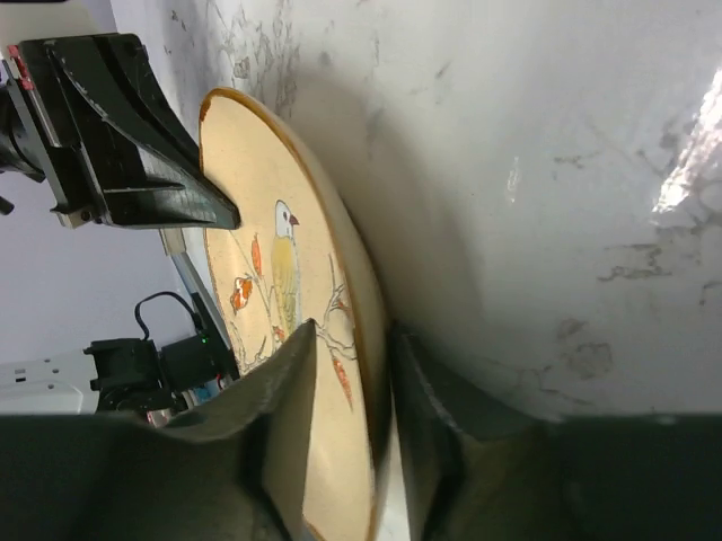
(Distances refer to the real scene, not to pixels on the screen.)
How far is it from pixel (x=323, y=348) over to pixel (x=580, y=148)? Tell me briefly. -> Around 131 millimeters, point to point.
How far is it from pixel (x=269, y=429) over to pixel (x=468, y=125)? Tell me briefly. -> Around 75 millimeters, point to point.
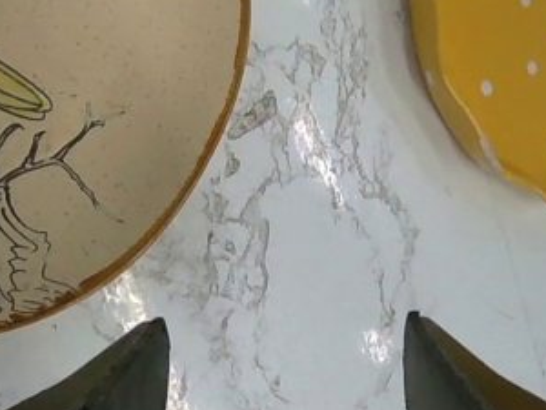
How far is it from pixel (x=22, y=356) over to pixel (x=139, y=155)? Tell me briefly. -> Around 74 millimeters, point to point.
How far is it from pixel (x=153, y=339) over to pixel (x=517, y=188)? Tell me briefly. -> Around 265 millimeters, point to point.
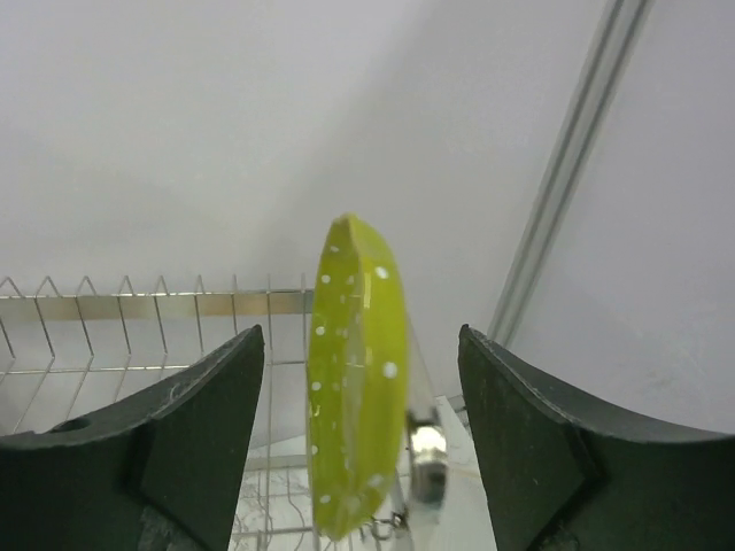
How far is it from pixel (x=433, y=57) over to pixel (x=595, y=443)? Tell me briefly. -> Around 405 millimeters, point to point.
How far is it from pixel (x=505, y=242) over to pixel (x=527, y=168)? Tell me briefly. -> Around 105 millimeters, point to point.
